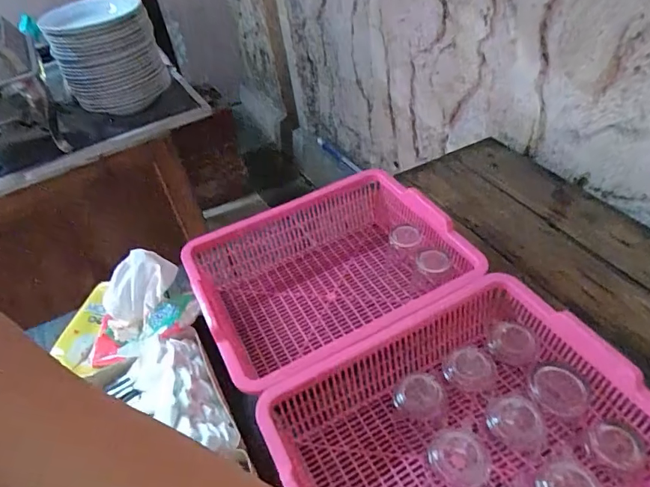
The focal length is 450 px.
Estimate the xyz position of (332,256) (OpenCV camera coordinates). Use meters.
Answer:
(0.013, 0.024, 0.832)

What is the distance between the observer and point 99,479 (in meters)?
0.208

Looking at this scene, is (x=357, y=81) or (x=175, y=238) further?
(x=357, y=81)

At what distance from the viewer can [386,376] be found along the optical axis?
2.050ft

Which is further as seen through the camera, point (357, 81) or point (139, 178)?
point (357, 81)

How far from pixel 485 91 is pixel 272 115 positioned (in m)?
1.369

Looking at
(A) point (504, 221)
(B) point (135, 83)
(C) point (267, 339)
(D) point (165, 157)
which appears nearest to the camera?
(C) point (267, 339)

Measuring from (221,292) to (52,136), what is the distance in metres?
0.578

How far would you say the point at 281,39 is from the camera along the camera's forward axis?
1.907 metres

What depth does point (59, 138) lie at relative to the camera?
3.316ft

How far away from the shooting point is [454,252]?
70.0 centimetres

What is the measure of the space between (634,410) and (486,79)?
0.819 metres

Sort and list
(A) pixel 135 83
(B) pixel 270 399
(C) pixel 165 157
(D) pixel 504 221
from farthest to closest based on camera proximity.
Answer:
(C) pixel 165 157
(A) pixel 135 83
(D) pixel 504 221
(B) pixel 270 399

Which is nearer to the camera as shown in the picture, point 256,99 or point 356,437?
point 356,437

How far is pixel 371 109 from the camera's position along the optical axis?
153.7 centimetres

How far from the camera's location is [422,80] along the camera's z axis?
1.297 metres

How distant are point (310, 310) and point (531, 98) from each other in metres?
0.700

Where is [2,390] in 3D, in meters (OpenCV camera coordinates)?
(-0.134, 0.061, 0.190)

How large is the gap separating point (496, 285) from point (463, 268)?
72mm

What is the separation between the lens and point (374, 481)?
55.7 cm

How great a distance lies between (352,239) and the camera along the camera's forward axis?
86.9 cm

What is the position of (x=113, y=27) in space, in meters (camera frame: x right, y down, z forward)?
(-0.424, -0.434, 0.913)

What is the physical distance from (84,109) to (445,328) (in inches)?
37.71
